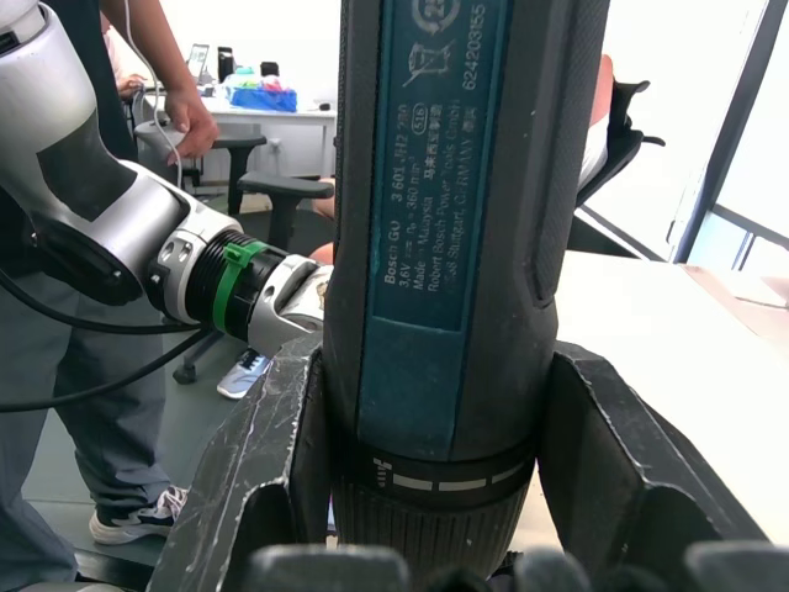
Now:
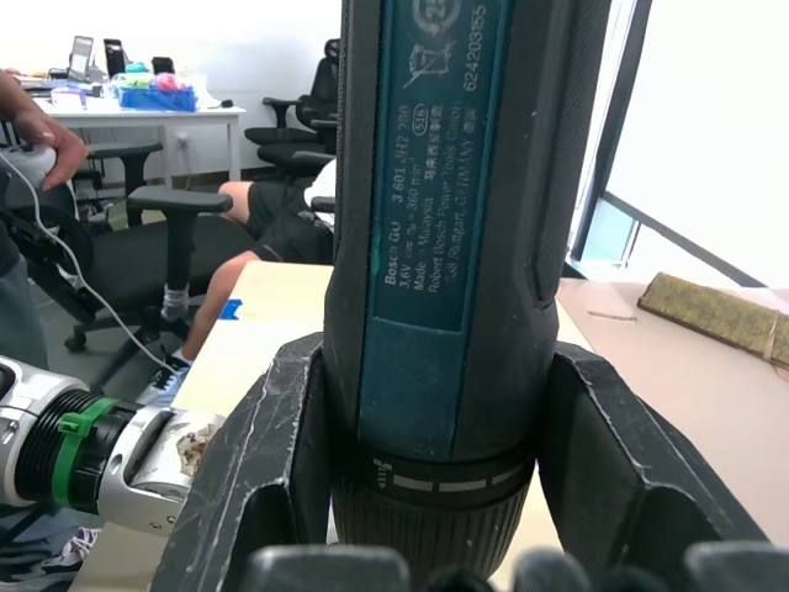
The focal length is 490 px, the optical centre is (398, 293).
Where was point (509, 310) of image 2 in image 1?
on the gripper
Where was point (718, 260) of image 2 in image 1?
out of view
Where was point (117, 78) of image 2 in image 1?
[229, 79]
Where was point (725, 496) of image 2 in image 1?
on the gripper
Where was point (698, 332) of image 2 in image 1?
out of view
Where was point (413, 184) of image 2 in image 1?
moved
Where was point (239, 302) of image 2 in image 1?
hidden
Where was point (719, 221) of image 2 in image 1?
out of view
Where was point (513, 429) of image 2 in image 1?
on the gripper
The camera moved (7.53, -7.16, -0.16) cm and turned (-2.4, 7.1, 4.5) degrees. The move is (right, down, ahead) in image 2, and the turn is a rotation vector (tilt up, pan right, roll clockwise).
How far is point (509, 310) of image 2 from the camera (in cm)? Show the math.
Same point in image 1: it moves with the camera, so can't triangulate
Estimated depth ≈ 6.4 cm
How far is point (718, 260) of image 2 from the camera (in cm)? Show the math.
Same point in image 1: out of view, so can't triangulate
Estimated depth ≈ 95.2 cm
